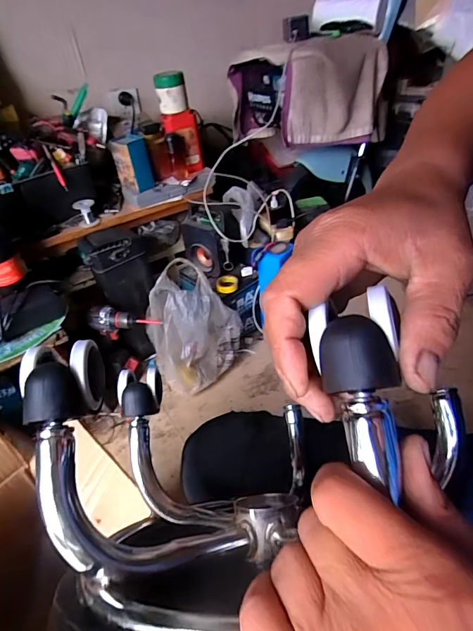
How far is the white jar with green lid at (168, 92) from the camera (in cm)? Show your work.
Edge pixels: (167, 71), (174, 114)
Physical size ≈ 10.9 cm
Apparent size = √((174 − 167)² + (114 − 71)²) = 44 px
Focal length ≈ 400 px
Depth = focal length × physical size / apparent size = 400 × 10.9 / 44 = 99.1 cm
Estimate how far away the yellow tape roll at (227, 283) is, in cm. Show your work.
Edge pixels: (215, 285), (238, 285)
Physical size ≈ 6.1 cm
Apparent size = 238 − 215 = 23 px
Depth = focal length × physical size / apparent size = 400 × 6.1 / 23 = 106.1 cm
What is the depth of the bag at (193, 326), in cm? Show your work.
Edge pixels: (186, 259), (186, 394)
Physical size ≈ 33.0 cm
Apparent size = 394 − 259 = 135 px
Depth = focal length × physical size / apparent size = 400 × 33.0 / 135 = 97.8 cm
